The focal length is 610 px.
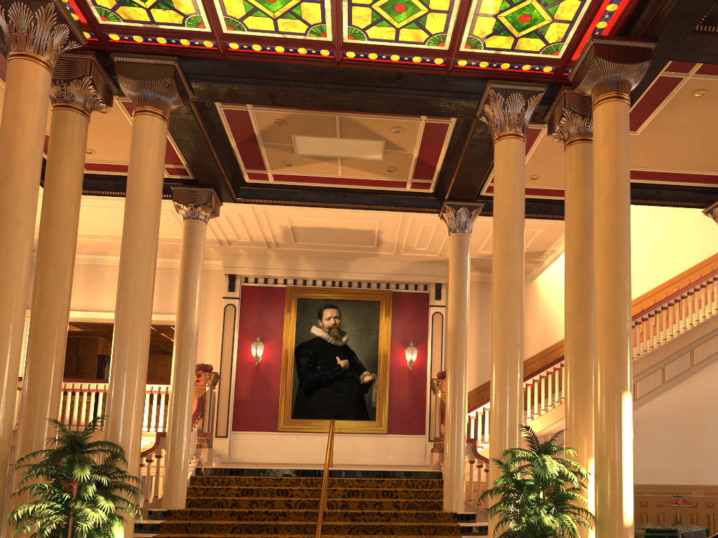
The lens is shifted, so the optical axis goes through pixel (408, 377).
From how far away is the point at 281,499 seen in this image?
9415mm

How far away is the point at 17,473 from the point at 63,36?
4.20 m

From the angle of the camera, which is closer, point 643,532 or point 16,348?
point 16,348

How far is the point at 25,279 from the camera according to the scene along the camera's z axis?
5454 millimetres

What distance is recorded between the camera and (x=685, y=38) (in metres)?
5.94

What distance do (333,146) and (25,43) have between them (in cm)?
404

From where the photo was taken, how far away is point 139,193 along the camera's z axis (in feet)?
20.7

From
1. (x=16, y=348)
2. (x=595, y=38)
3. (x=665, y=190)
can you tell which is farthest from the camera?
(x=665, y=190)

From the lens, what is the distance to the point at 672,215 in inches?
626

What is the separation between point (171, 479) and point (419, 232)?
22.0 feet

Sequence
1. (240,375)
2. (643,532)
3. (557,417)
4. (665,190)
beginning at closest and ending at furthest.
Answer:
1. (643,532)
2. (665,190)
3. (557,417)
4. (240,375)

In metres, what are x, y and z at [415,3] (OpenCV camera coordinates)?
(0.03, -3.64, 5.92)

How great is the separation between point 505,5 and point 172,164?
5780mm

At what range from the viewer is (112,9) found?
6.08m

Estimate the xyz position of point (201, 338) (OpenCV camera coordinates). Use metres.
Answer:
(-4.88, -0.92, 14.45)

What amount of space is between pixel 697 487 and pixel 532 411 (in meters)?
3.93

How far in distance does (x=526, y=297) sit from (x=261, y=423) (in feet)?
23.4

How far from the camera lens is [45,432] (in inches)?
237

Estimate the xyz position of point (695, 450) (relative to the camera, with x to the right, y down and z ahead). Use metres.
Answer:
(5.36, 1.35, 11.30)

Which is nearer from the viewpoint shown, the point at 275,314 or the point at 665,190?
the point at 665,190

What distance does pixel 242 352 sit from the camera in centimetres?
1426

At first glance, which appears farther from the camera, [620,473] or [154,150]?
[154,150]

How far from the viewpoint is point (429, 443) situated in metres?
14.3
